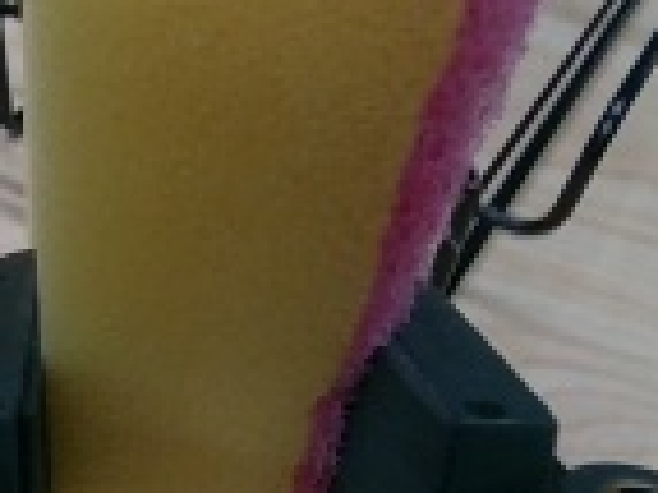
**Do you see a sponge anywhere? (yes/no)**
yes

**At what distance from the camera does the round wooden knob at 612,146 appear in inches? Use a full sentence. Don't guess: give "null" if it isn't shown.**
null

